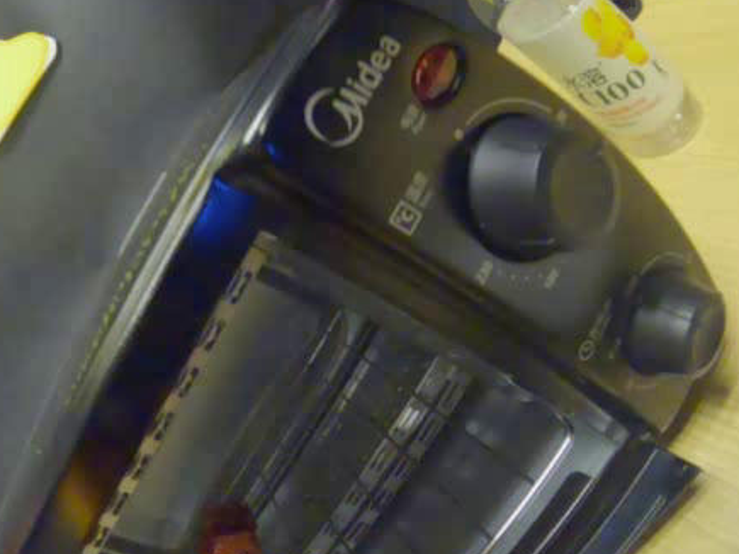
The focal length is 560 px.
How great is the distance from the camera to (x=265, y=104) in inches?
3.81

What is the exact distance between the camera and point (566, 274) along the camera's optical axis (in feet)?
0.435

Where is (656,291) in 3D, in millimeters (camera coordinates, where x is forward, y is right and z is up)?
(141, 84, -1)

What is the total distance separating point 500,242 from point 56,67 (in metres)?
0.452

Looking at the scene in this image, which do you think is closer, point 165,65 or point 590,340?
point 590,340

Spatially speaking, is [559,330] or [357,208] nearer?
[357,208]

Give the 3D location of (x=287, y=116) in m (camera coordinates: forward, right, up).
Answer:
(0.098, -0.014, 0.034)

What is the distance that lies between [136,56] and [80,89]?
2.35 inches

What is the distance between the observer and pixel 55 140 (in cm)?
39.8

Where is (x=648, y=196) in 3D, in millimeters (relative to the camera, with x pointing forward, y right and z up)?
(147, 85, 30)

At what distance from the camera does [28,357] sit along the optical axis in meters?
0.390

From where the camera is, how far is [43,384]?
39.2cm

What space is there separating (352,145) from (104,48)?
0.428m

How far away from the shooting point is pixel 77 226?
0.408 metres

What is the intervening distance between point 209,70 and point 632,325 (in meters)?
0.427

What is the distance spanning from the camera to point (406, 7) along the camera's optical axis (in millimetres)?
106

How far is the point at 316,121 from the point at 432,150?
2.6cm

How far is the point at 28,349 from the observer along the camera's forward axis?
1.280ft

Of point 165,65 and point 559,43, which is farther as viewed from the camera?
point 165,65

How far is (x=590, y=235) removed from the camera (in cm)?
11.5

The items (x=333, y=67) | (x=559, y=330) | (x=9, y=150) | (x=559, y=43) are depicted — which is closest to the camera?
(x=333, y=67)

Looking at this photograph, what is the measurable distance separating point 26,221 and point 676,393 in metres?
0.468

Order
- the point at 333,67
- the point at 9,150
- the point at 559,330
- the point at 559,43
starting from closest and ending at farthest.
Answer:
the point at 333,67
the point at 559,330
the point at 559,43
the point at 9,150
